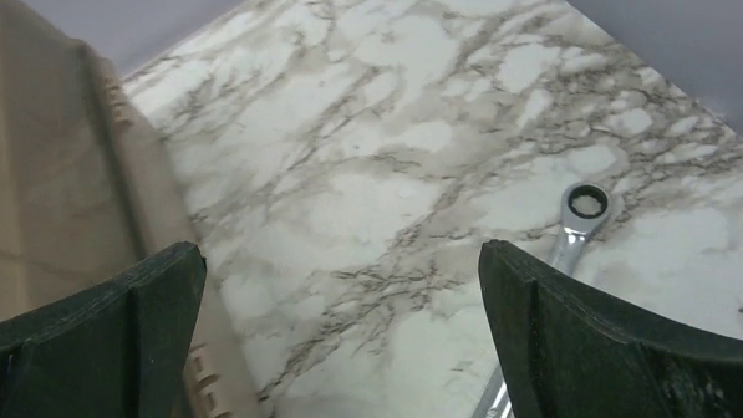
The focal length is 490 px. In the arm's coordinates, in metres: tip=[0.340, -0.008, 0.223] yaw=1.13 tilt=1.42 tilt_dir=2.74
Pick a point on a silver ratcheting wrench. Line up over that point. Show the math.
Silver ratcheting wrench: at (566, 250)
Where the gripper would land: (444, 375)
Offset right in the image ≈ 0.091 m
Offset up in the image ≈ 0.073 m
Image right, in the arm's axes = (cos(yaw), sin(yaw)) = (cos(1.13), sin(1.13)) = (0.427, 0.904)
Image up, in the arm's axes = (-sin(yaw), cos(yaw)) = (-0.904, 0.427)
Move = offset right × image right + offset up × image up = 0.091 × (0.427, 0.904) + 0.073 × (-0.904, 0.427) = (-0.027, 0.113) m
New position = tip + move = (0.340, -0.008) + (-0.027, 0.113) = (0.313, 0.105) m
Distance to move = √((-0.027)² + 0.113²) = 0.116 m
Lined up before the move (within 0.02 m)? 0.116 ≥ 0.02, so no
